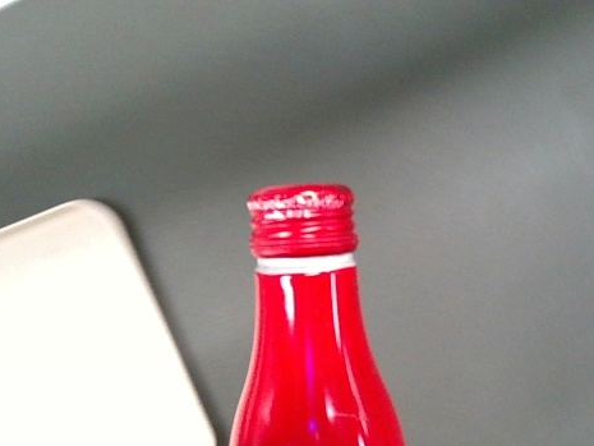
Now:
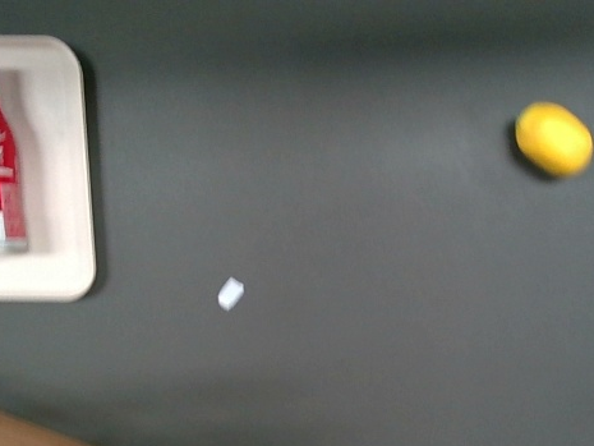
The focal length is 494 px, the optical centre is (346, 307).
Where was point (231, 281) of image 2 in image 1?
hidden
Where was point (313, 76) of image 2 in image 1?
[380, 123]
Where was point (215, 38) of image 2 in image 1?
[253, 124]
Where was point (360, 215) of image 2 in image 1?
[488, 259]
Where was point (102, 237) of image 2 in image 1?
[208, 392]
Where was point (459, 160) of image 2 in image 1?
[579, 154]
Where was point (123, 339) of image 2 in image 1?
out of view
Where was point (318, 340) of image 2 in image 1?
[488, 414]
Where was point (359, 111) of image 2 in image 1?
[447, 143]
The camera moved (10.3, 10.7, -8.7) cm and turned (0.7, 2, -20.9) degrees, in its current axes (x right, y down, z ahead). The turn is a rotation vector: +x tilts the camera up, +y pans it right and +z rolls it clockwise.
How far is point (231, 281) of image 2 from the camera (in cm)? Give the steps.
In image 1: hidden, so can't triangulate
Depth by eye: about 54.1 cm
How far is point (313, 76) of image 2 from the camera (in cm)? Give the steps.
In image 1: (380, 123)
Lens distortion: small
Corrected for the turn = (380, 123) rotated by (-0.7, -2, 20.9) degrees = (425, 151)
Parallax in x = 425 - 313 = 112 px
Pixels from centre = 425 - 346 = 79 px
Depth = (focal length * move right - pixels from centre * move ahead) / parallax = (494 * 10.3 - 79 * (-8.7)) / 112 = (5088.2 - (-687.3)) / 112 = 5775.5 / 112 = 51.6 cm
